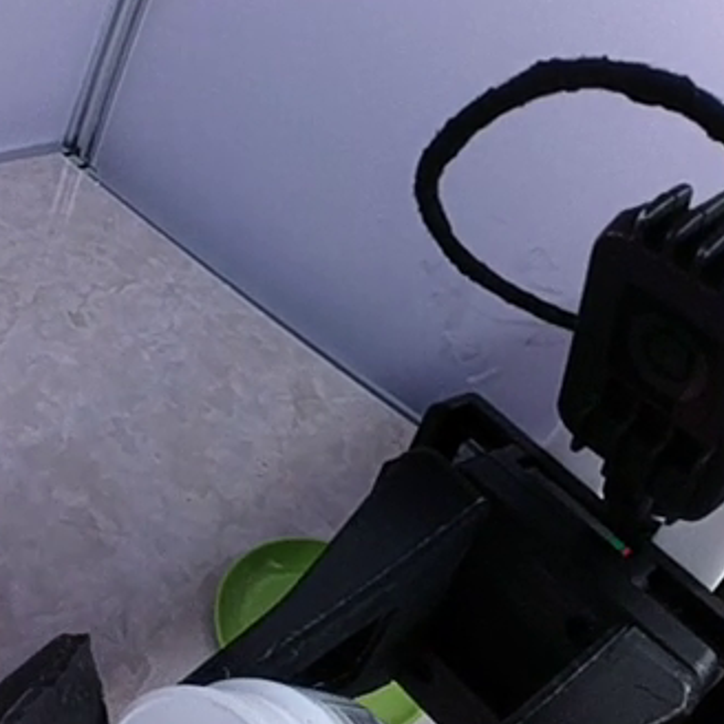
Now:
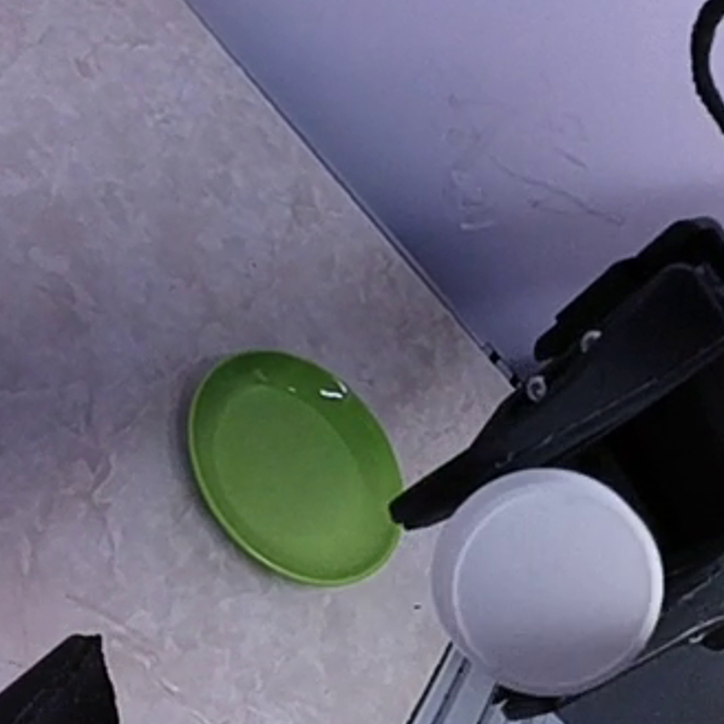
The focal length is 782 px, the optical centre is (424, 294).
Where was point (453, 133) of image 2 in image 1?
[435, 296]
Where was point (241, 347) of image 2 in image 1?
[261, 541]
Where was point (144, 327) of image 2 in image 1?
[166, 540]
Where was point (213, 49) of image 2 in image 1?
[197, 273]
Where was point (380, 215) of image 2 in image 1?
[392, 388]
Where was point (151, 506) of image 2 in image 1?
hidden
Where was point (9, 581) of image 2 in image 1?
out of view
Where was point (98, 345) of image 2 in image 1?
[125, 563]
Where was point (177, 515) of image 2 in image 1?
hidden
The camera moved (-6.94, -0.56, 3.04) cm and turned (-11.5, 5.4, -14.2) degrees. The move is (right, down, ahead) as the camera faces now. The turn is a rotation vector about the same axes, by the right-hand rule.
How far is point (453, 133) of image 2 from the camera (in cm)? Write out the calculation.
In image 1: (435, 296)
Lens distortion: small
Corrected for the turn = (435, 296) rotated by (11.5, -5.4, 14.2) degrees = (380, 132)
Parallax in x = 380 − 453 = -73 px
Pixels from centre = 380 − 424 = -44 px
Depth = (focal length × move right − pixels from centre × move ahead) ÷ parallax = (782 × (-6.94) − (-44) × 3.04) ÷ (-73) = (-5427.08 − (-133.76)) ÷ (-73) = -5293.32 ÷ (-73) = 72.5 cm
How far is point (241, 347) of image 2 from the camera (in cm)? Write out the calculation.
In image 1: (261, 541)
Lens distortion: too large to triangulate
Depth by eye ≈ 48.7 cm
